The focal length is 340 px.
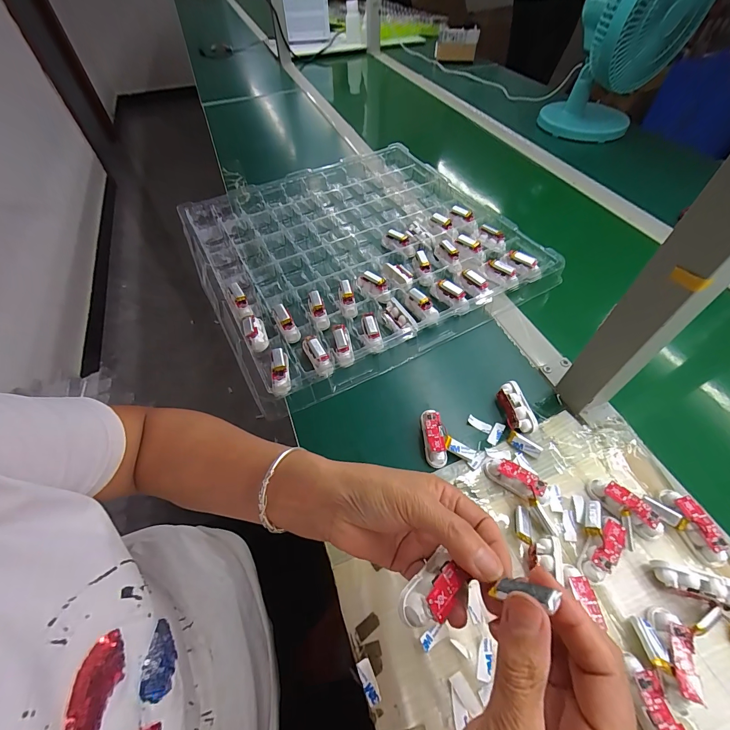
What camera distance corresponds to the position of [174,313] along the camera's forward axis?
166.6cm

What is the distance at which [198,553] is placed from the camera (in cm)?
38.6

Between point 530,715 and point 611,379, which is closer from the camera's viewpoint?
point 530,715

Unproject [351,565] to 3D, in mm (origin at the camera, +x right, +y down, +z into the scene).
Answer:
(-12, 177, 302)

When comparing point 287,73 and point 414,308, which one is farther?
point 287,73

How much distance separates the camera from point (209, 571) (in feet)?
1.214

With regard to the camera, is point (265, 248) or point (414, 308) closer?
point (414, 308)

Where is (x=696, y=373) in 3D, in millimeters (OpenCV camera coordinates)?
(581, 14, 599)

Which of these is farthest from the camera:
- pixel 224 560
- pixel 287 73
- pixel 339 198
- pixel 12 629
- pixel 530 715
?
pixel 287 73

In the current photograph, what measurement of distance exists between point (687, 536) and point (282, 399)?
406 millimetres

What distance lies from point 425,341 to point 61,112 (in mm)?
2756

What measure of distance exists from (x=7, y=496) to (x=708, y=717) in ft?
1.565

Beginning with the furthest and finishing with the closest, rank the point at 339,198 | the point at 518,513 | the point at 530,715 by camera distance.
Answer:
the point at 339,198
the point at 518,513
the point at 530,715

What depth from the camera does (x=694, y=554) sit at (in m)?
0.297

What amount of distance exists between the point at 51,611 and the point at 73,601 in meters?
0.013

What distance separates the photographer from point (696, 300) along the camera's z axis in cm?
25.2

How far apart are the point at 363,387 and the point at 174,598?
10.96 inches

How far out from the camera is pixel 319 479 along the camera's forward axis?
240mm

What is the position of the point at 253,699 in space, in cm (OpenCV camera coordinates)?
(-10.1, 30.3, 30.9)

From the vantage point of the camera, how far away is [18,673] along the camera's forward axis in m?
0.166

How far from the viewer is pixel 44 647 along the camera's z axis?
0.183 m

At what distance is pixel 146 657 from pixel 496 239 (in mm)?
613

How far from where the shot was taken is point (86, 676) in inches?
7.59
